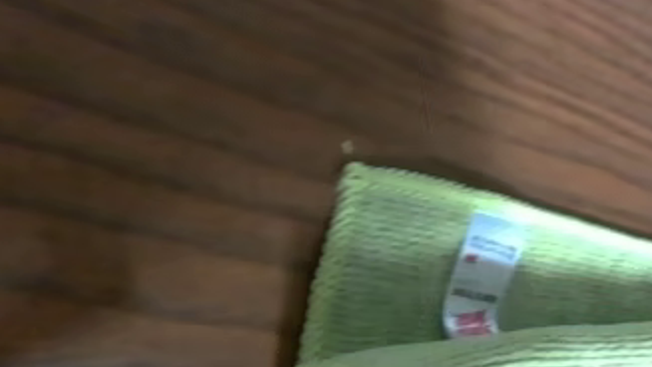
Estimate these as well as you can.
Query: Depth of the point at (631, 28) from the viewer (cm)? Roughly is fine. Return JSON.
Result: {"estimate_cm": 20}
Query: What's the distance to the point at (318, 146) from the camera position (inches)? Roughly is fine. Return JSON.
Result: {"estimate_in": 6}
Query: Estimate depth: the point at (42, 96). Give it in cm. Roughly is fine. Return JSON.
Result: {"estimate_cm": 12}
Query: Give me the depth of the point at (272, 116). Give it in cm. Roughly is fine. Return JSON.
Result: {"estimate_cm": 14}
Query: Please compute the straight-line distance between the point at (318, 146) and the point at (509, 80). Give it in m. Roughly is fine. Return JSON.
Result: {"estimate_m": 0.06}
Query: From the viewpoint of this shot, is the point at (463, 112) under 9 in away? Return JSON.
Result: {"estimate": true}
